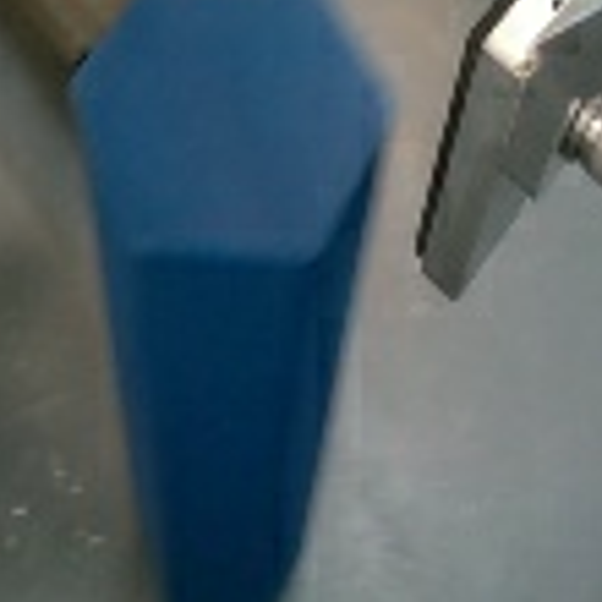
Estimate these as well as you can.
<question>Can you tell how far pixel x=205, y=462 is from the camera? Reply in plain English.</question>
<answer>Pixel x=205, y=462 lies at roughly 17.6 centimeters from the camera.</answer>
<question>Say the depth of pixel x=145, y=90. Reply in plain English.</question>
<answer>In camera coordinates, pixel x=145, y=90 has a depth of 13.8 centimeters.</answer>
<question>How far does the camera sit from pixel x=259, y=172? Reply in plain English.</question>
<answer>Pixel x=259, y=172 appears at a camera distance of 13.4 centimeters.</answer>
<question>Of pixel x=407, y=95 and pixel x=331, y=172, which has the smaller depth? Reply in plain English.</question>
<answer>Of pixel x=407, y=95 and pixel x=331, y=172, the lower depth value goes to pixel x=331, y=172.</answer>
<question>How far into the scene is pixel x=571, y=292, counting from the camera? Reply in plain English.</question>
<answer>In camera coordinates, pixel x=571, y=292 has a depth of 30.4 centimeters.</answer>
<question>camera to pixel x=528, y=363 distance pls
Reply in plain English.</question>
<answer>The camera is separated from pixel x=528, y=363 by 29.2 centimeters.</answer>
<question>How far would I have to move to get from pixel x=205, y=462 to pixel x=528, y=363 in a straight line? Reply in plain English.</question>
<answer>Pixel x=205, y=462 and pixel x=528, y=363 sit about 15.0 centimeters from each other.</answer>
